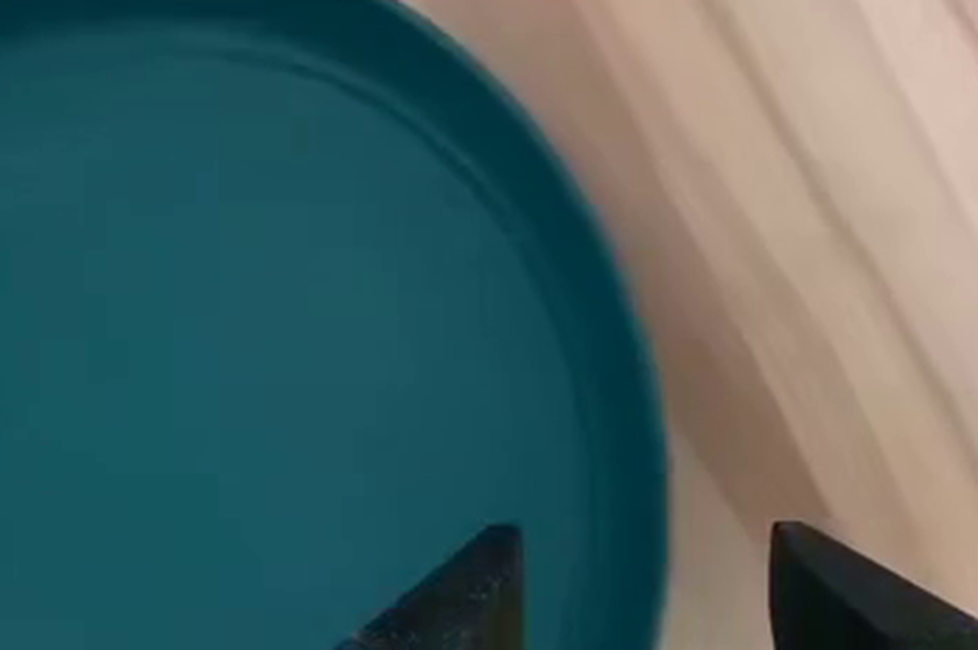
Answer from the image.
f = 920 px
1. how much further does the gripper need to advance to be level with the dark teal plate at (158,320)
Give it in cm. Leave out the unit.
8.5
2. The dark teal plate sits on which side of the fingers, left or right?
left
